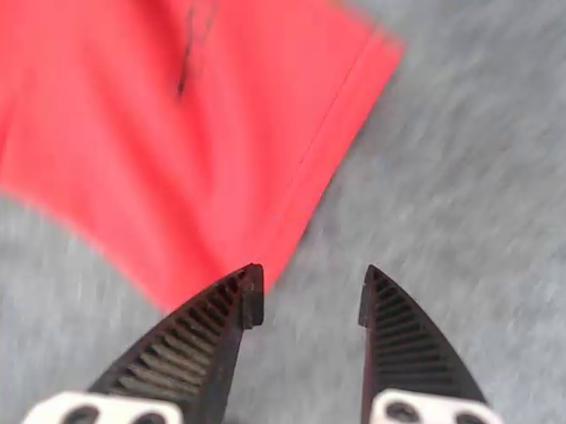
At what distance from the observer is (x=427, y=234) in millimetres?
219

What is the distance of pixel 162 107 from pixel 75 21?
0.170ft

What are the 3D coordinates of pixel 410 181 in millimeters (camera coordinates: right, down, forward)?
(67, -16, 212)

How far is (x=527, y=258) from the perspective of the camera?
0.23 meters

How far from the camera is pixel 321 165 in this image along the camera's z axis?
0.20 meters

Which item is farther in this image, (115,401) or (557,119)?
(557,119)

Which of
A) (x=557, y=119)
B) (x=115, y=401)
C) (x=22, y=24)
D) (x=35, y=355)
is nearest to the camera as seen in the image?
(x=115, y=401)

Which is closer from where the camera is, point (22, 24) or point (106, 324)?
point (22, 24)

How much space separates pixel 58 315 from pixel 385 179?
0.626 feet

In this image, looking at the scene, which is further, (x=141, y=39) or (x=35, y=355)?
(x=35, y=355)

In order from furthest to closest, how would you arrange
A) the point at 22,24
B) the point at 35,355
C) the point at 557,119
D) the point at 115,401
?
the point at 35,355 → the point at 557,119 → the point at 22,24 → the point at 115,401

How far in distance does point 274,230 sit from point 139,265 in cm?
7.4

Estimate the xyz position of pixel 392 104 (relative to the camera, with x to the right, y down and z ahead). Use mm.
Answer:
(55, -54, 201)

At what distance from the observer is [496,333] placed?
23.6cm

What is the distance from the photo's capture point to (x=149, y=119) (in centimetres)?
19.7

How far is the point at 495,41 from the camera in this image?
19.4cm

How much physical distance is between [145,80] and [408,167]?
137 millimetres

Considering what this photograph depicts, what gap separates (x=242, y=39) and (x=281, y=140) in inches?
1.97

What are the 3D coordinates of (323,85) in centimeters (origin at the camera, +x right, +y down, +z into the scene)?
(2.0, -6.2, 19.7)

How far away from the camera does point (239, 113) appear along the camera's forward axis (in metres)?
0.20

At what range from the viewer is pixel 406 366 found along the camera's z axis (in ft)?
0.29

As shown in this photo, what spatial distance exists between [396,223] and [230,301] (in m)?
0.13

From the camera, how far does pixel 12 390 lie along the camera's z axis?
0.765 feet
